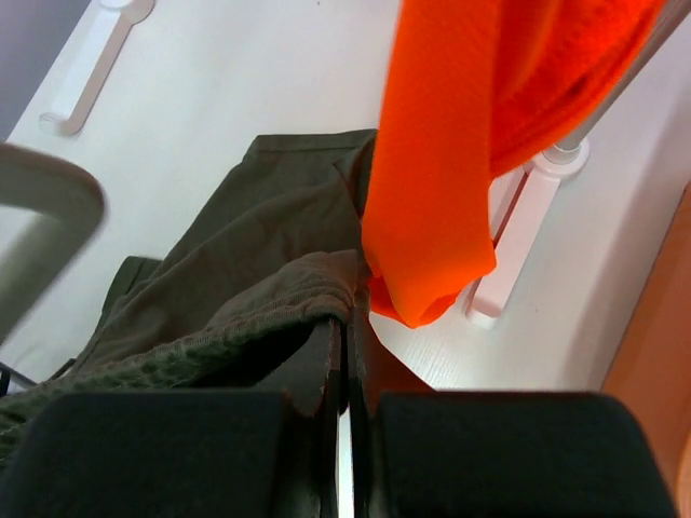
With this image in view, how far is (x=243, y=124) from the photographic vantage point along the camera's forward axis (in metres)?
0.46

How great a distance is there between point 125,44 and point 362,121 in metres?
0.30

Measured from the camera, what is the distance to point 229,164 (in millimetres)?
456

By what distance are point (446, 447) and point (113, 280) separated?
19.08 inches

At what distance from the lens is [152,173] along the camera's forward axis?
18.23 inches

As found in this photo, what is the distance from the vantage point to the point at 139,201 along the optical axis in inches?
18.07

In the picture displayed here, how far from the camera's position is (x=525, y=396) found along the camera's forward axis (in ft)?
0.11

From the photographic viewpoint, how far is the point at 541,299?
1.325 ft

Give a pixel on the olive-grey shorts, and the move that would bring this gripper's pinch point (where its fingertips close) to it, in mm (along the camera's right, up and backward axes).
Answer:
(249, 248), offset (-95, 34, -260)

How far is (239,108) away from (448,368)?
1.159 feet

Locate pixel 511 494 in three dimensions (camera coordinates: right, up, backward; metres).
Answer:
(0.011, -0.016, -0.029)

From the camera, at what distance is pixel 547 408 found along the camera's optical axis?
3.3cm

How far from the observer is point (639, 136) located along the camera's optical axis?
420mm

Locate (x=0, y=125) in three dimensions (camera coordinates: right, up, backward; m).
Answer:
(-0.413, 0.163, -0.495)

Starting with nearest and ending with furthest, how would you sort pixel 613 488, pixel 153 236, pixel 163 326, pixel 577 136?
pixel 613 488 < pixel 577 136 < pixel 163 326 < pixel 153 236

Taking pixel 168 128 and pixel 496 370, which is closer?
pixel 496 370

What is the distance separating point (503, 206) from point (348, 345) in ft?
1.15

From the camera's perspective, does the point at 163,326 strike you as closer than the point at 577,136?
No
